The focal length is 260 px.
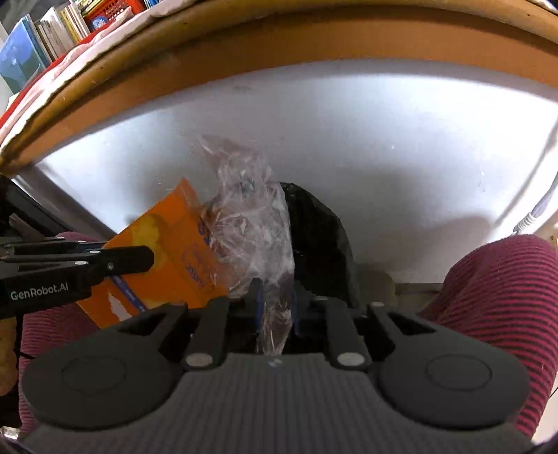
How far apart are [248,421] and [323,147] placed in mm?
235

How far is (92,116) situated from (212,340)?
10.42 inches

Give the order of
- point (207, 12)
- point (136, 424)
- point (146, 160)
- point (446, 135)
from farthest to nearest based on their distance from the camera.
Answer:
point (146, 160) → point (446, 135) → point (207, 12) → point (136, 424)

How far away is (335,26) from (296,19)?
22 mm

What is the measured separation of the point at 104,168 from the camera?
0.331 meters

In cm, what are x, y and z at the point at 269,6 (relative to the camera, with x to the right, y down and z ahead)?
(-0.4, -11.4, 10.1)

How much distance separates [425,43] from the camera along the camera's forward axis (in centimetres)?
10.3

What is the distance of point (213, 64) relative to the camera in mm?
147

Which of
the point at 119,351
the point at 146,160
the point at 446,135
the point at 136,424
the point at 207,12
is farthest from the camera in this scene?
the point at 146,160

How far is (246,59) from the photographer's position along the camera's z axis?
14.2 cm

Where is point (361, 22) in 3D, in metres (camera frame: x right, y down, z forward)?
(0.046, -0.108, 0.103)

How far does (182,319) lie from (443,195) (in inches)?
11.73

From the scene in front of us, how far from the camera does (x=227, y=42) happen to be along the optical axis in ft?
0.423

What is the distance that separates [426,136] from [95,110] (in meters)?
0.319

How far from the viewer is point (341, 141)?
22.9cm

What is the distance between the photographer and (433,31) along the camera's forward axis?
0.093 metres

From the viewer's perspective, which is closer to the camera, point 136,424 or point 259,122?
point 136,424

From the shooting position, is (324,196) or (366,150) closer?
(366,150)

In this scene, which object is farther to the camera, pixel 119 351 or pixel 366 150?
pixel 366 150

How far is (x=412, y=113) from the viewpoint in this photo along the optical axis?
0.595 feet

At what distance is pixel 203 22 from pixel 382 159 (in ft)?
0.650

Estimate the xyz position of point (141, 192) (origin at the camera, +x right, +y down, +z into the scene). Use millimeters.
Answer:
(-220, -49, 378)

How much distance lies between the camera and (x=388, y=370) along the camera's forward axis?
0.164 ft
